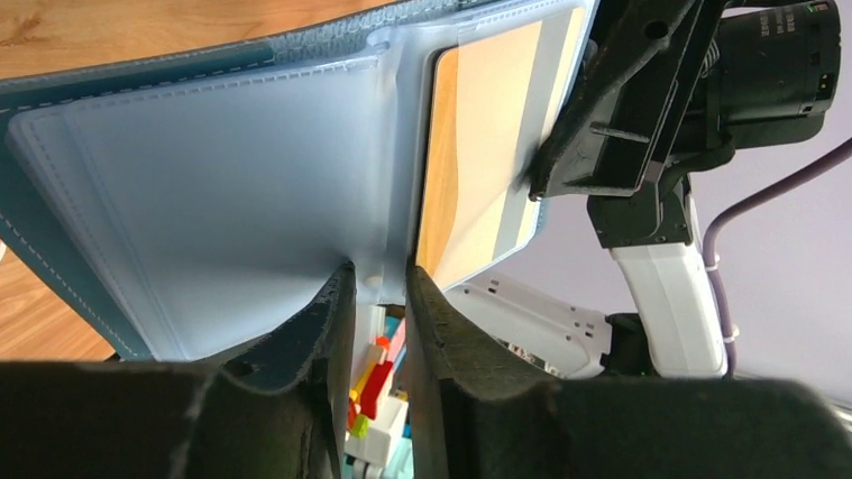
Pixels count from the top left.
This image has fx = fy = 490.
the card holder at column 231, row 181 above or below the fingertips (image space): above
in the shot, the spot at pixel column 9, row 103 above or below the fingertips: above
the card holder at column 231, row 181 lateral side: left
